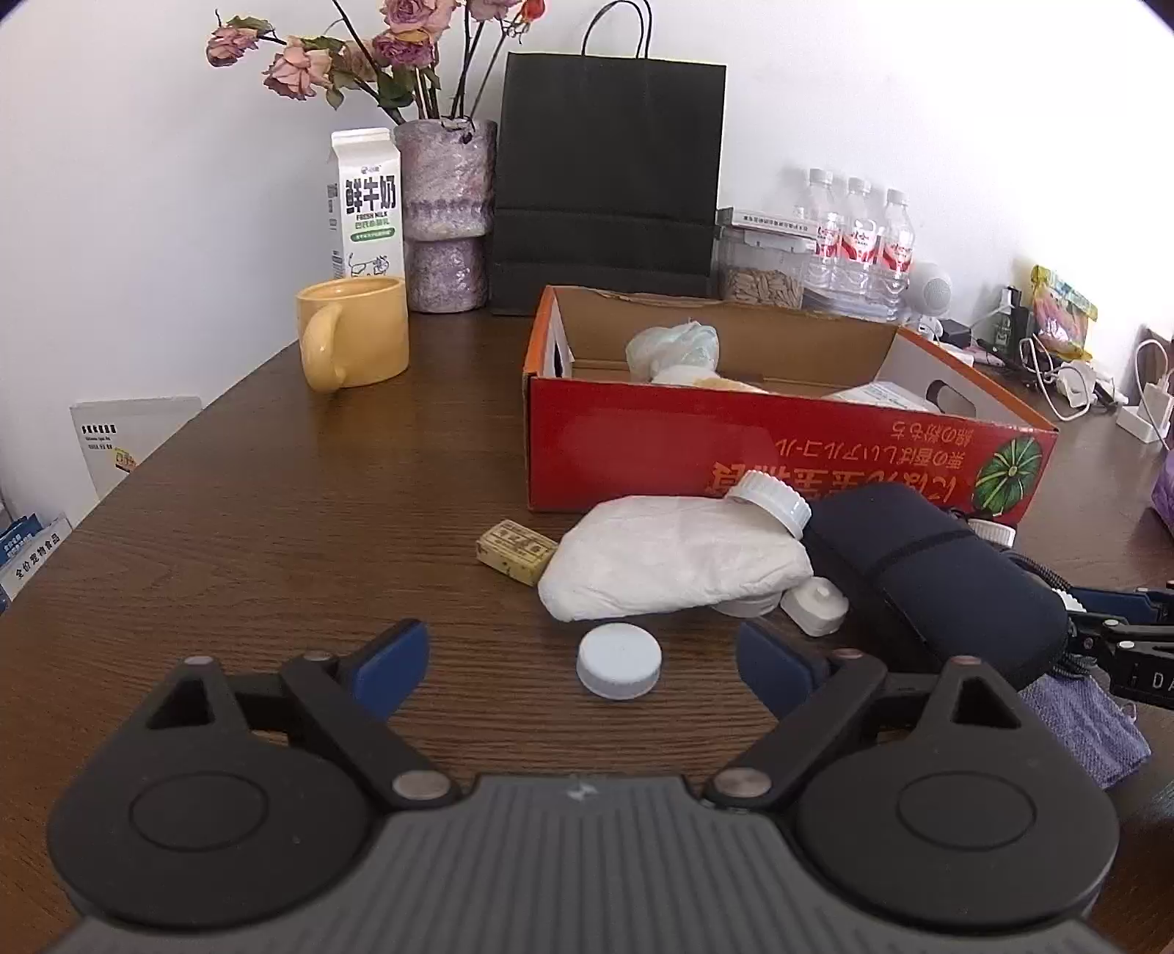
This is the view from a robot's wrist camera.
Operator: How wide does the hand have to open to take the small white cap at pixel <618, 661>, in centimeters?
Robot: about 3.0 centimeters
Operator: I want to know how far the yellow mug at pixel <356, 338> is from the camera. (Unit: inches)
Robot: about 15.5 inches
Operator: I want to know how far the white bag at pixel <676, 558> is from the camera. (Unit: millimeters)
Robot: about 218 millimeters
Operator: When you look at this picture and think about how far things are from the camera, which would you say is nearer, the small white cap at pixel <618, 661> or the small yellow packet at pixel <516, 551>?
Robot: the small white cap
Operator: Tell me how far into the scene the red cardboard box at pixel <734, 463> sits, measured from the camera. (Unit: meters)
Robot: about 0.258 meters
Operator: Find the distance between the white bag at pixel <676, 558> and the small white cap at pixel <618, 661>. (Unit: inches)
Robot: about 2.1 inches
